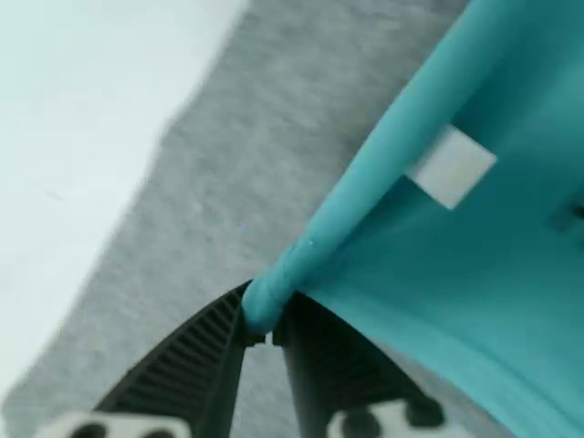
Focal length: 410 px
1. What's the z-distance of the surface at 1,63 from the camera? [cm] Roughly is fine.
27 centimetres.
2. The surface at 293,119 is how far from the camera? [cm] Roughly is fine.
Depth: 21 centimetres.
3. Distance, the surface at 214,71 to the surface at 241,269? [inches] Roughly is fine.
5 inches or so.
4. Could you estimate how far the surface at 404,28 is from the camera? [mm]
Its depth is about 174 millimetres.
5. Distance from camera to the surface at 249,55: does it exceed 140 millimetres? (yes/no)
yes
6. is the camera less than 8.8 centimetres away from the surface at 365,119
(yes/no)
no
